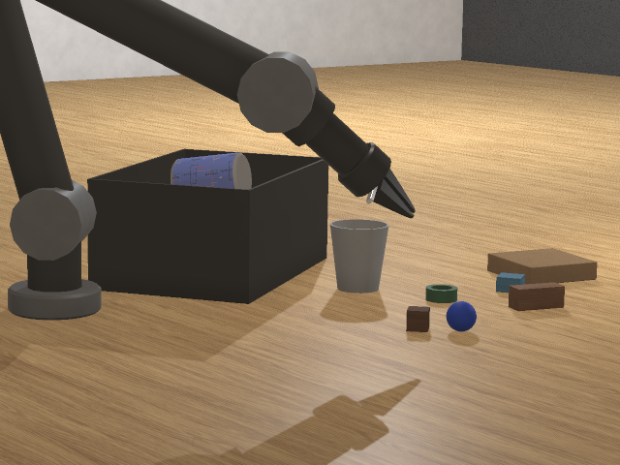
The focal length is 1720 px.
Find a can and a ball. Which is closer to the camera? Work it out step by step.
Can: at (213, 171), depth: about 264.3 cm
Ball: at (461, 316), depth: about 236.9 cm
Depths: 236.9 < 264.3
Answer: ball
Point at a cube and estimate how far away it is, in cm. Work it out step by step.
Position in the image: (418, 319)
Opposite edges: (418, 306), (418, 331)
Size in pixels = 331 - 306 = 25 px
True size: about 3.5 cm
Distance from the camera = focal length * true size / size in pixels = 1720 * 3.5 / 25 = 240.8 cm
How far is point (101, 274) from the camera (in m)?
2.61
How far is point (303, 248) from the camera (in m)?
2.77
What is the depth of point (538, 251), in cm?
282.9
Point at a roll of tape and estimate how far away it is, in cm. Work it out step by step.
Position in the image: (441, 294)
Opposite edges: (425, 293), (456, 293)
Size in pixels = 456 - 425 = 31 px
True size: about 4.6 cm
Distance from the camera = focal length * true size / size in pixels = 1720 * 4.6 / 31 = 255.2 cm
